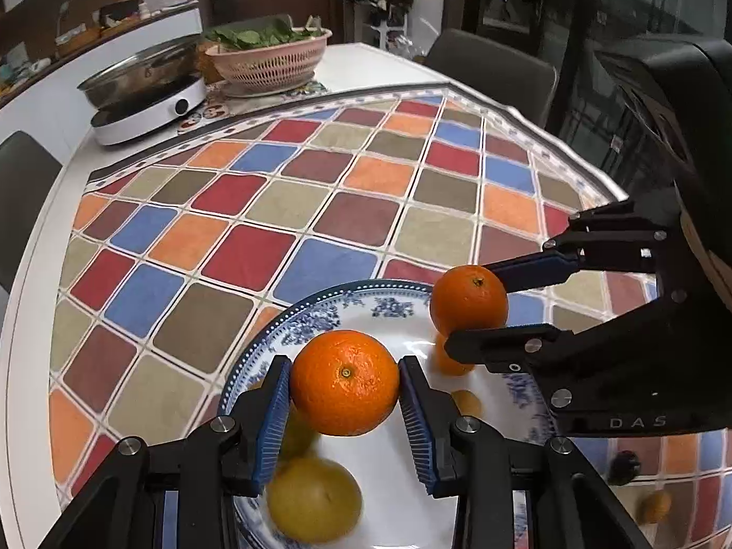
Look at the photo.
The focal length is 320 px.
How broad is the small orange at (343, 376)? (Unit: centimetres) Approximately 3.6 cm.
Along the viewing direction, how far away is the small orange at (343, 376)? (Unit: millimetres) Approximately 96 mm.
